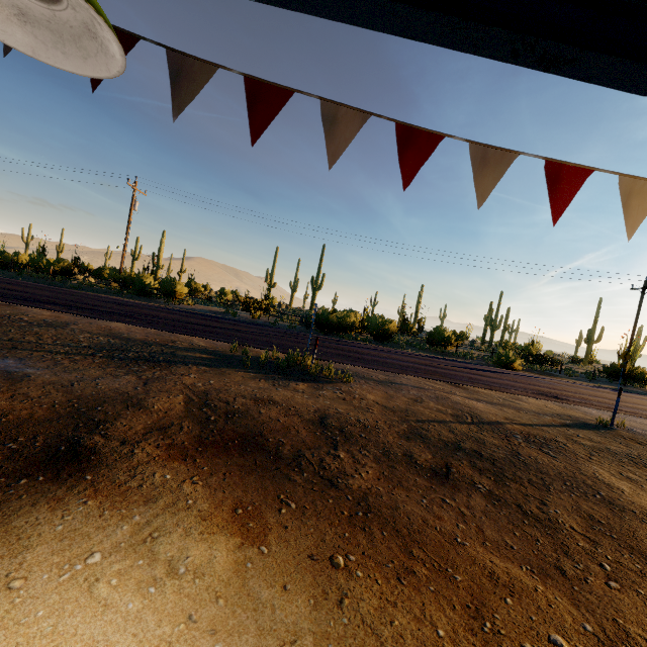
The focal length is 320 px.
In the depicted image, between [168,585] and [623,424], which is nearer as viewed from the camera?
[168,585]

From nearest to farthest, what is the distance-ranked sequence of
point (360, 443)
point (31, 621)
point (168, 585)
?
1. point (31, 621)
2. point (168, 585)
3. point (360, 443)

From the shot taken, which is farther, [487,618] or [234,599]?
[487,618]

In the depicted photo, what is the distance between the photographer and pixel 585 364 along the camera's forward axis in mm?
42062

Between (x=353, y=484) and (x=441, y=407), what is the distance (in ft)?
14.9

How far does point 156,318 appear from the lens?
12664 millimetres

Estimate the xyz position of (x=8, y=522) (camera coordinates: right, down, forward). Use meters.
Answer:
(-2.27, 1.43, 2.33)

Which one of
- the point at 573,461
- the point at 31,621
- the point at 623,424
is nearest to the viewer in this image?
the point at 31,621

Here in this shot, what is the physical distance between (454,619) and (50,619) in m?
2.54

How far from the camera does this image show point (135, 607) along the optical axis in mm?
1939

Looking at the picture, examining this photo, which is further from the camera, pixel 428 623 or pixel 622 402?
pixel 622 402

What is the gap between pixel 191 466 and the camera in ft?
11.1

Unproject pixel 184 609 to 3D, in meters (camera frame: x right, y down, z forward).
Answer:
(-0.86, 1.76, 1.99)

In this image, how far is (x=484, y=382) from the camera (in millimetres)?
12078

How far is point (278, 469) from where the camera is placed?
3.70 metres

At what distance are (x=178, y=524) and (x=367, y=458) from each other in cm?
253

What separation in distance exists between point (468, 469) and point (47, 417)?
555cm

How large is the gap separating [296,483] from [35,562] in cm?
211

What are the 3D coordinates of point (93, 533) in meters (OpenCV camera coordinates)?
(-1.69, 1.54, 2.37)

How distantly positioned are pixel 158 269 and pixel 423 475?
2067 inches

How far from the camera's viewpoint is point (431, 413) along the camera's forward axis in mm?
6898

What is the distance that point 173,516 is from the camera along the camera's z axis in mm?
2664

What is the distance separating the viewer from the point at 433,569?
2725 mm
